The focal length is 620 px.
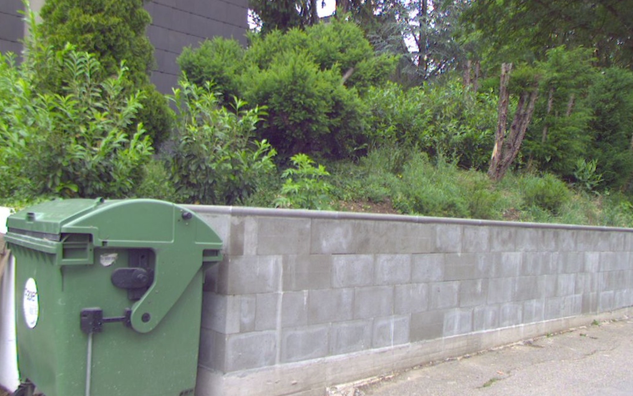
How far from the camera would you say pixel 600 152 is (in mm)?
14262

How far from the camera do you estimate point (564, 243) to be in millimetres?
7337

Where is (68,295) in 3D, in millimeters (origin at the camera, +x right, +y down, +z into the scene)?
(-1350, 510, 3279)

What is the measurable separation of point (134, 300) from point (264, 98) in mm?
4097

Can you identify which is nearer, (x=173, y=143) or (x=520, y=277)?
(x=173, y=143)

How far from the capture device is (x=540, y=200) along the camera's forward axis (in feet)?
34.1

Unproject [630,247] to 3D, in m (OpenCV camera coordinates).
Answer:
(4.27, 0.66, 8.75)

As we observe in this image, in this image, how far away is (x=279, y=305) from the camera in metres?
4.30

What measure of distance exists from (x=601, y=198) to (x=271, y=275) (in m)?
11.9

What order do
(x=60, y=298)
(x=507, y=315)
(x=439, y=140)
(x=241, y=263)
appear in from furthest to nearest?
(x=439, y=140)
(x=507, y=315)
(x=241, y=263)
(x=60, y=298)

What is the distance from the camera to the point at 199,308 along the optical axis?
401cm

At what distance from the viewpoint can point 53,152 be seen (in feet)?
15.0

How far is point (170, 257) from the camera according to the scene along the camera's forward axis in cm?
355

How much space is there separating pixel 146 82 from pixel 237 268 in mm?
2469

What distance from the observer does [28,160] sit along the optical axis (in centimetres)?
462

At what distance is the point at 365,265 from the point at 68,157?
2.45 metres

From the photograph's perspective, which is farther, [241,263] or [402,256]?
[402,256]

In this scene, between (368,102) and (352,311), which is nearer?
(352,311)

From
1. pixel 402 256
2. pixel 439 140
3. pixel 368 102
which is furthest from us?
pixel 439 140

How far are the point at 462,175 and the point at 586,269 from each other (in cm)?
282

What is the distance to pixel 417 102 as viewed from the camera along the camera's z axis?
37.4ft

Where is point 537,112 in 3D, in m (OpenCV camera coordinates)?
(4.71, -1.75, 13.76)

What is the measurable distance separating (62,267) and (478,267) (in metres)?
4.06
